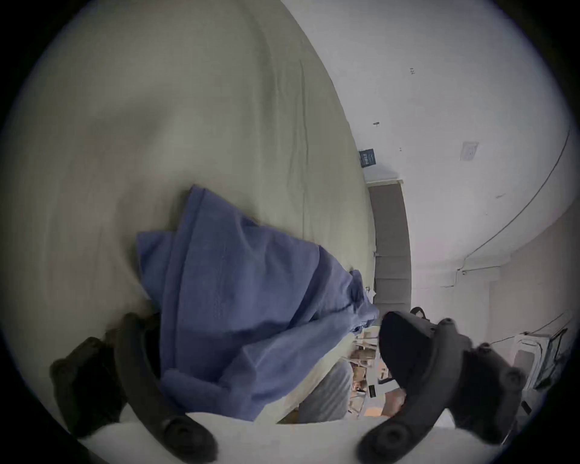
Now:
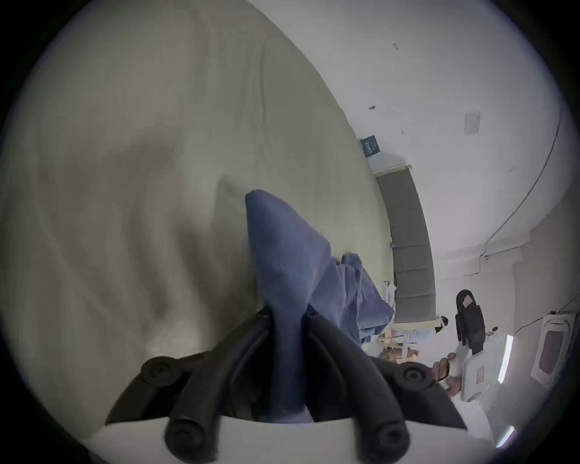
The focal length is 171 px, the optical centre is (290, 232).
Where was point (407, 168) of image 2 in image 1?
[398, 182]
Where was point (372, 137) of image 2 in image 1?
[371, 150]
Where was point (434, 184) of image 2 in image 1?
[421, 200]
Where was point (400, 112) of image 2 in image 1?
[402, 130]
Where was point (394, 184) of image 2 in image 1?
[384, 196]
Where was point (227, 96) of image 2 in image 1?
[277, 120]
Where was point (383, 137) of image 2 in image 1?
[381, 151]
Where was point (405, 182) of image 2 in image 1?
[395, 195]
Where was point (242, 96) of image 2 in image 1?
[287, 120]
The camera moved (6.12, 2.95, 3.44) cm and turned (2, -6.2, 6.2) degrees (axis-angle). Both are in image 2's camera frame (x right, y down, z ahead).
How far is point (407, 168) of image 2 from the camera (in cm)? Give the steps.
Same point in image 1: (398, 182)
Lens distortion: too large to triangulate
Estimated depth ≈ 111.1 cm
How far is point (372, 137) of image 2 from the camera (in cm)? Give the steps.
Same point in image 1: (371, 150)
Lens distortion: too large to triangulate
Estimated depth ≈ 100.0 cm
